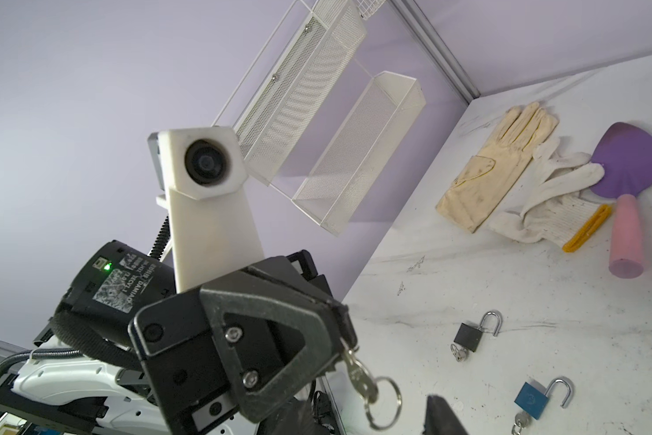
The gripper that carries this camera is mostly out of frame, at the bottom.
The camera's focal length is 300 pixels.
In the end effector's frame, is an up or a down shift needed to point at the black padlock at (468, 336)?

down

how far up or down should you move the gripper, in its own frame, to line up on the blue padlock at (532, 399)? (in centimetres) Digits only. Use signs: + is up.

-19

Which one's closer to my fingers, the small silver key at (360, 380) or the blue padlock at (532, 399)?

small silver key

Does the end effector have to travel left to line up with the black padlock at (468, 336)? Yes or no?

No

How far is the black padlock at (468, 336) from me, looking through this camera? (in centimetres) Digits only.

41

